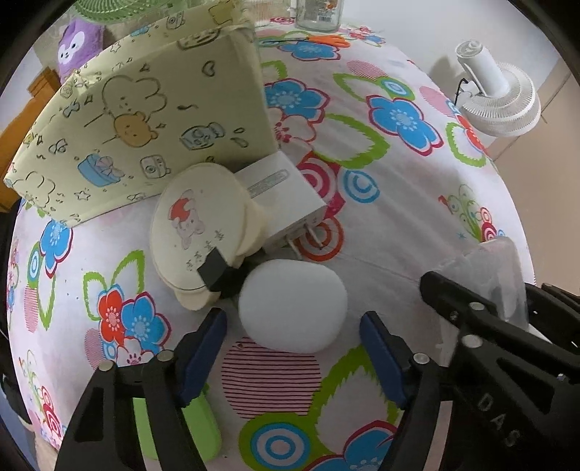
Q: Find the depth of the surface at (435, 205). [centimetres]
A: roughly 14.3 centimetres
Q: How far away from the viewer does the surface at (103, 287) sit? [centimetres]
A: roughly 12.1 centimetres
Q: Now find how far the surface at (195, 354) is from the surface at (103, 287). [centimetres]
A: roughly 11.5 centimetres
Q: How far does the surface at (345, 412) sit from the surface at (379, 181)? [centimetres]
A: roughly 15.5 centimetres
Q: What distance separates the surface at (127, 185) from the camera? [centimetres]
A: roughly 11.1 centimetres
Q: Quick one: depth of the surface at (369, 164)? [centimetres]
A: roughly 15.0 centimetres
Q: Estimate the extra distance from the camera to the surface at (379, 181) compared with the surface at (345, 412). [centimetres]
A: roughly 4.0 centimetres
